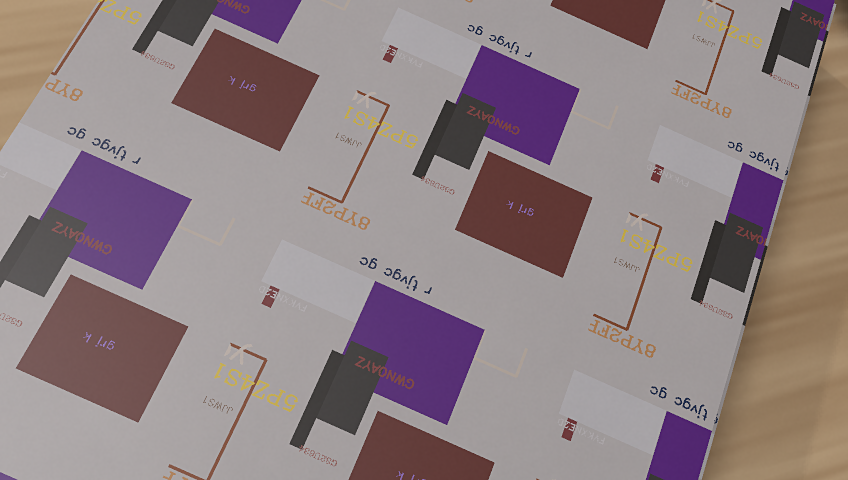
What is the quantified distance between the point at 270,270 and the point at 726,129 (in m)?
0.113

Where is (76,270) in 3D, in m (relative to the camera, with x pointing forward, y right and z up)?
(0.259, -0.068, -0.006)

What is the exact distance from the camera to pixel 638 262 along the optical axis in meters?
0.286

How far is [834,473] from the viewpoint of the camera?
0.975 feet

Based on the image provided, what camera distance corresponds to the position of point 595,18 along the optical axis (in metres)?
0.312

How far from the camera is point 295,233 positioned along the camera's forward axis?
0.272 m

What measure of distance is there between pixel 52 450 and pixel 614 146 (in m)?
0.138

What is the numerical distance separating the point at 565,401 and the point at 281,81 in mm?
92

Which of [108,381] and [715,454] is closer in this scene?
[108,381]

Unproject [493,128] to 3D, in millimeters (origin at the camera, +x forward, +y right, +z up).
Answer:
(293, 15, 25)

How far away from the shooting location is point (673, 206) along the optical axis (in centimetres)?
29.4

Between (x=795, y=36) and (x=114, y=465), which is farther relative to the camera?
(x=795, y=36)

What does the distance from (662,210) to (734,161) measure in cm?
2.4

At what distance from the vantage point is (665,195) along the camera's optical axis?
295 millimetres

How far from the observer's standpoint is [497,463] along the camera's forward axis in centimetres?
25.9

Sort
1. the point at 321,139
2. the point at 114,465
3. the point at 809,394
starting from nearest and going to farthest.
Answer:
1. the point at 114,465
2. the point at 321,139
3. the point at 809,394

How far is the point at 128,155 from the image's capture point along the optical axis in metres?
0.272

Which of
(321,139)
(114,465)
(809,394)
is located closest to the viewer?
(114,465)

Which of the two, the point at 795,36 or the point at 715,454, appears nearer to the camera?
the point at 715,454

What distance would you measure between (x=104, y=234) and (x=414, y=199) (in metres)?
0.065

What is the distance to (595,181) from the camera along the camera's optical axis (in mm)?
293

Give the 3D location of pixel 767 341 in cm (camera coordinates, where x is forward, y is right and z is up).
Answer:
(30.9, 8.1, -2.4)

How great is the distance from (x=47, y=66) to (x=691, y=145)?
14.9cm
